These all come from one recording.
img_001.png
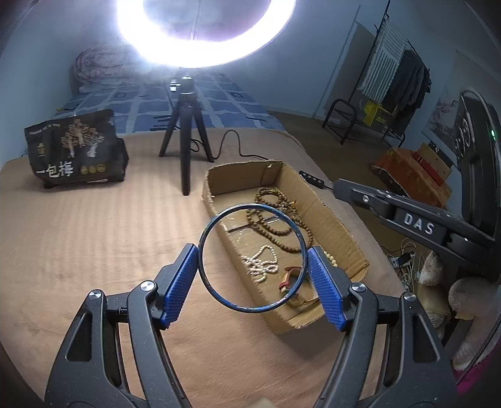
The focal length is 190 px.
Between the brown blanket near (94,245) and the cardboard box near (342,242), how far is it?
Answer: 39.7 cm.
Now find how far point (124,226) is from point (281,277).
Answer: 25.7 cm.
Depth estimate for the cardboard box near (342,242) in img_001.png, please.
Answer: 29.1 cm.
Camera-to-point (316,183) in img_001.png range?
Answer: 45.6 cm.
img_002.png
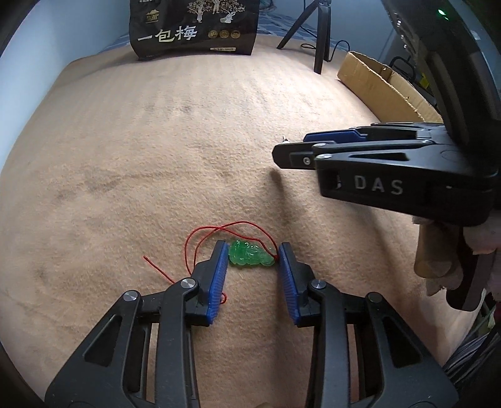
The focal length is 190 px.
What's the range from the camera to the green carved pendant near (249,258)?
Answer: 12.0 cm.
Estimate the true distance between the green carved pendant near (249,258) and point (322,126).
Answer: 16.3 cm.
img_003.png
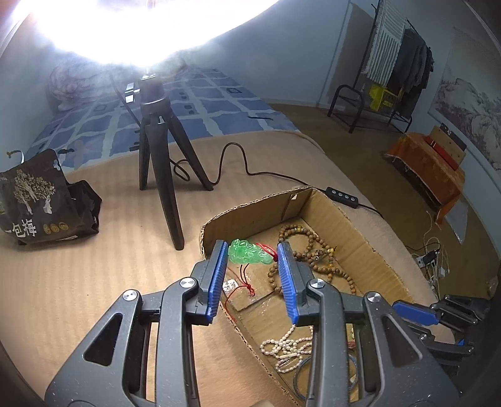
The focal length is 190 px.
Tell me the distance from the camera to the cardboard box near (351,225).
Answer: 22.1 cm.
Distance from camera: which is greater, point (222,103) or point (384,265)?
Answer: Point (222,103).
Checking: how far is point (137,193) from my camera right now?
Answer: 28.1 cm.
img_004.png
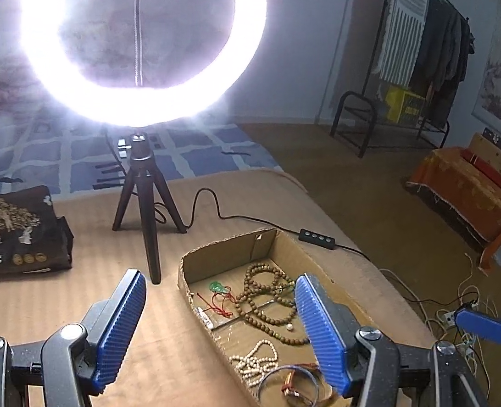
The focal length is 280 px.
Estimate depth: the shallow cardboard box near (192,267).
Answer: 36.9 cm.
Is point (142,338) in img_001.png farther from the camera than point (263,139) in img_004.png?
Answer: No.
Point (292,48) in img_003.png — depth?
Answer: 127.6 cm.
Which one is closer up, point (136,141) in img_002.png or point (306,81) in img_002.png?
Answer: Point (136,141) in img_002.png.
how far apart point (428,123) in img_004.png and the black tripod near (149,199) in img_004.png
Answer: 262.5 cm.
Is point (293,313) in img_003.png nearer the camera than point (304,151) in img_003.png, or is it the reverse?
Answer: Point (293,313) in img_003.png.
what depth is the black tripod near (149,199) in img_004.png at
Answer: 35.3 cm.
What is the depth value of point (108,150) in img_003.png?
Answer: 36.3 cm.
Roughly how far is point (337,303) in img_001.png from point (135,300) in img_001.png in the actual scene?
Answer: 8.6 cm.
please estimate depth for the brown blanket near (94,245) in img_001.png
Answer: 21.6 cm.
